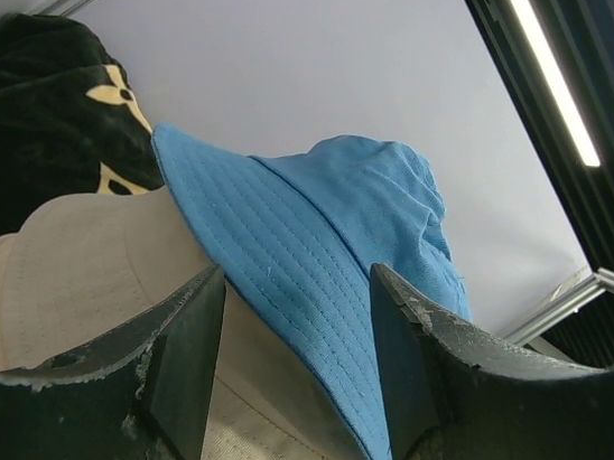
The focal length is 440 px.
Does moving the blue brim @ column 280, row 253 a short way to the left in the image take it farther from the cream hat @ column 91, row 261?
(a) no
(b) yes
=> (a)
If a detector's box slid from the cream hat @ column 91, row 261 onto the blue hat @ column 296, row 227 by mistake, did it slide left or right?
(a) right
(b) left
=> (a)
